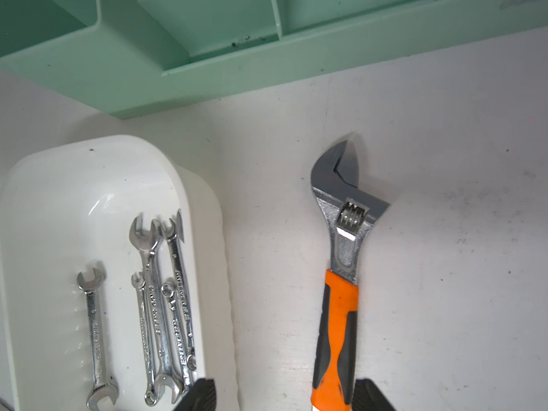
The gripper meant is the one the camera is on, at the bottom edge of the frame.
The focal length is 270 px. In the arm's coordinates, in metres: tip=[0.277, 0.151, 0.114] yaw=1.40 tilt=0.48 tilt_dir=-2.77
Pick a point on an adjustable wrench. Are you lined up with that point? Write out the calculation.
Adjustable wrench: pixel (339, 326)
Where the gripper would land: (316, 306)
Error right in the picture ~ 0.016 m
Error up in the picture ~ -0.007 m
Picture right, in the arm's axes = (cos(yaw), sin(yaw)) = (cos(1.40), sin(1.40)) = (0.170, 0.985)
Picture up, in the arm's axes = (-sin(yaw), cos(yaw)) = (-0.985, 0.170)
Move = error right * picture right + error up * picture up = 0.016 * (0.170, 0.985) + (-0.007) * (-0.985, 0.170) = (0.010, 0.015) m
Target = tip + move = (0.277, 0.151) + (0.010, 0.015) = (0.287, 0.166) m
Distance to move = sqrt(0.010**2 + 0.015**2) = 0.018 m
Lined up (within 0.02 m)? 0.018 < 0.02, so yes
